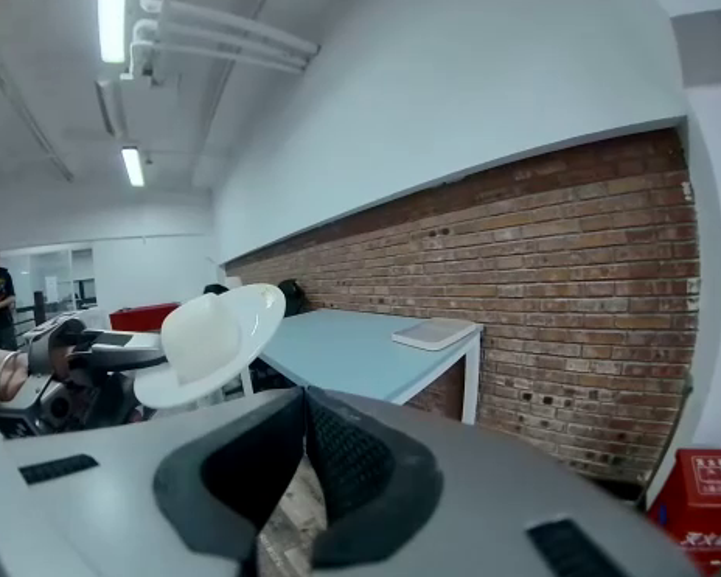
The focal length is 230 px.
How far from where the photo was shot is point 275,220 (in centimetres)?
213.0

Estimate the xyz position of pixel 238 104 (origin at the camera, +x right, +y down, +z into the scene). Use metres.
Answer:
(-1.345, -2.191, 2.053)

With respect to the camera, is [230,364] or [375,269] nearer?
[230,364]

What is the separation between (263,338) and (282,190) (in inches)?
84.23

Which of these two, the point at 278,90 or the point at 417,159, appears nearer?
the point at 417,159

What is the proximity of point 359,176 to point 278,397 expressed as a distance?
4.641ft

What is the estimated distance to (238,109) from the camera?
213.0 centimetres

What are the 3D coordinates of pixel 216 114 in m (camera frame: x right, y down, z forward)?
(-1.669, -2.162, 2.080)

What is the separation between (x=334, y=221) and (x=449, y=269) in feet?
3.13

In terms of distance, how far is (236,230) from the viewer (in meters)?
3.06

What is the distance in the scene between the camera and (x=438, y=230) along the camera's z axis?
1203 mm

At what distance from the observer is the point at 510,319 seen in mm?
1015

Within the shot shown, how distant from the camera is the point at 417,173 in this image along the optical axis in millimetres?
1072

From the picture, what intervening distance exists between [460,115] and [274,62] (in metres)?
1.57

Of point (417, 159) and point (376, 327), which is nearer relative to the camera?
point (417, 159)

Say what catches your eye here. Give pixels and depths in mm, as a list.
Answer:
- plate (221, 336): 154 mm
- table (356, 350): 934 mm

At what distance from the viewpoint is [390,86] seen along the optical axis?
1.04 m

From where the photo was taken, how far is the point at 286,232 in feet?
6.60
